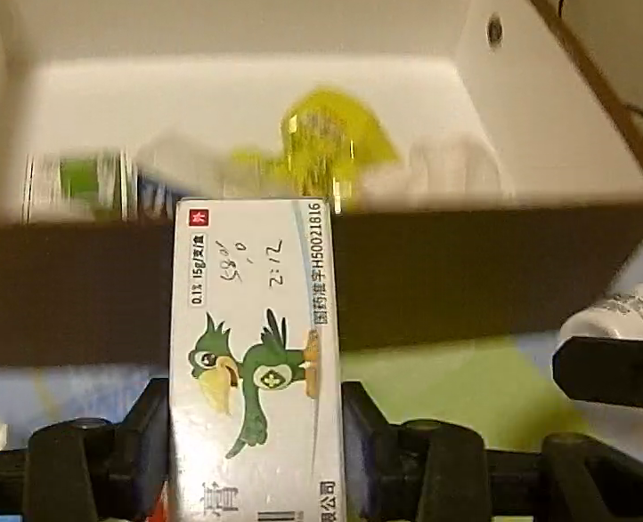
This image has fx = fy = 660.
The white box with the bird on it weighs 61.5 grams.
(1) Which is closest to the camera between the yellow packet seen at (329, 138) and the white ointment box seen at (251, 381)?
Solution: The white ointment box
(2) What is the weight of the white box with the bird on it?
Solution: The white box with the bird on it weighs 61.5 grams.
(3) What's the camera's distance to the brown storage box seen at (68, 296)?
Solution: 26 centimeters
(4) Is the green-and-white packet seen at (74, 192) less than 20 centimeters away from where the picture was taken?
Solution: No
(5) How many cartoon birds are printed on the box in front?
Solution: Just one
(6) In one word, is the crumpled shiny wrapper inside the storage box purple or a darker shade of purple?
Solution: Yellow
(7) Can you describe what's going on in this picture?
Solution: A black gripper is in front of a storage box or drawer with a dark brown front and a white interior, and a white medicine box with a cartoon bird on it stands between its jaws. Inside the storage box are a shiny yellow wrapper and a few other packages. Beneath it is a surface with green and blue areas.
